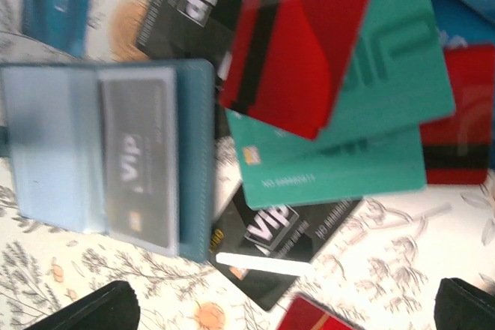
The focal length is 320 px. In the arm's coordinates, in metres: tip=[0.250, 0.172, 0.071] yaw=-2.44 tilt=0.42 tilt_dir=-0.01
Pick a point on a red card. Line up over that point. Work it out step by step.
Red card: pixel (457, 136)
Where the gripper would land: (334, 232)
Gap right in the picture ~ 0.049 m
Gap up in the picture ~ 0.045 m
Picture right, in the arm's axes = (cos(yaw), sin(yaw)) = (cos(-2.44), sin(-2.44)) = (-0.764, -0.645)
Picture up, in the arm's axes = (-sin(yaw), cos(yaw)) = (0.645, -0.764)
Move = gap right * picture right + gap up * picture up = 0.049 * (-0.764, -0.645) + 0.045 * (0.645, -0.764) = (-0.008, -0.066) m
Target = tip + move = (0.250, 0.172) + (-0.008, -0.066) = (0.242, 0.106) m
Distance to move = sqrt((-0.008)**2 + (-0.066)**2) = 0.066 m
Lined up before the move (within 0.02 m)? 0.066 >= 0.02, so no
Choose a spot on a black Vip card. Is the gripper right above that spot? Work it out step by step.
Black Vip card: pixel (284, 232)
Where the gripper would land: (334, 232)
Gap right in the picture ~ -0.025 m
Gap up in the picture ~ -0.004 m
Picture right, in the arm's axes = (cos(yaw), sin(yaw)) = (cos(-2.44), sin(-2.44)) = (-0.764, -0.645)
Picture up, in the arm's axes = (-sin(yaw), cos(yaw)) = (0.645, -0.764)
Move = gap right * picture right + gap up * picture up = -0.025 * (-0.764, -0.645) + (-0.004) * (0.645, -0.764) = (0.017, 0.019) m
Target = tip + move = (0.250, 0.172) + (0.017, 0.019) = (0.267, 0.191) m
Distance to move = sqrt(0.017**2 + 0.019**2) = 0.025 m
Lined up (within 0.02 m)? 0.025 >= 0.02, so no
